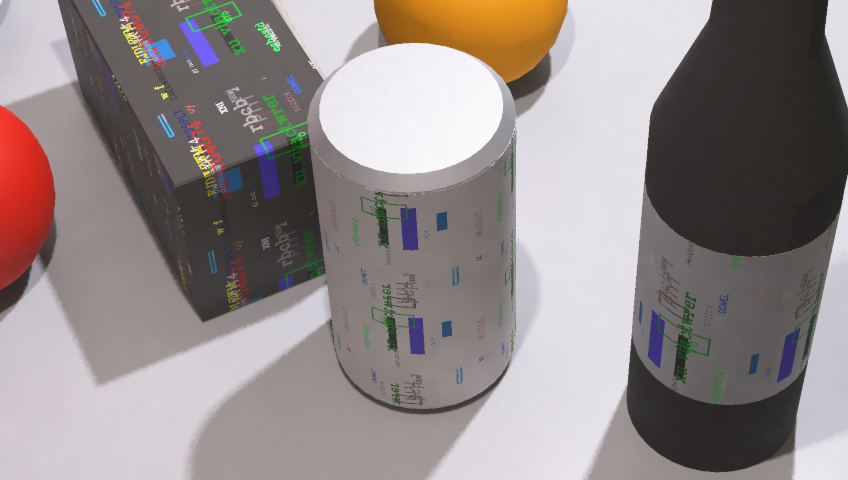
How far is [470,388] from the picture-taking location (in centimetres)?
61.9

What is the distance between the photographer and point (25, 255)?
0.642 metres

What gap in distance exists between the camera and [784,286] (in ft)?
1.742

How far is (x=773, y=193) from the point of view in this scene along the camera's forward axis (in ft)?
1.635

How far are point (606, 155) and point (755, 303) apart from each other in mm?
180

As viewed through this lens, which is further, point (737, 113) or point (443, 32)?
point (443, 32)

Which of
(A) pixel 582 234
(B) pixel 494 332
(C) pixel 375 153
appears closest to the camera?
(C) pixel 375 153

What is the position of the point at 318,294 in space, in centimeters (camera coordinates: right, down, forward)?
(-4.0, 2.1, 66.3)

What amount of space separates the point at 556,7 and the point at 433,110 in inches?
6.33

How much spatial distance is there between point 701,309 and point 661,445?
0.081 metres

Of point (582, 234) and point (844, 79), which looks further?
point (844, 79)

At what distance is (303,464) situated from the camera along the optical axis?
0.613m

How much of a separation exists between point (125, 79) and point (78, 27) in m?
0.050

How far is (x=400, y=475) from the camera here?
60.9 cm

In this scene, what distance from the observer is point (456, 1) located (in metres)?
0.677

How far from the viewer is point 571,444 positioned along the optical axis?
614mm

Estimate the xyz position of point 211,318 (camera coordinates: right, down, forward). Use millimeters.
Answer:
(-79, 29, 656)
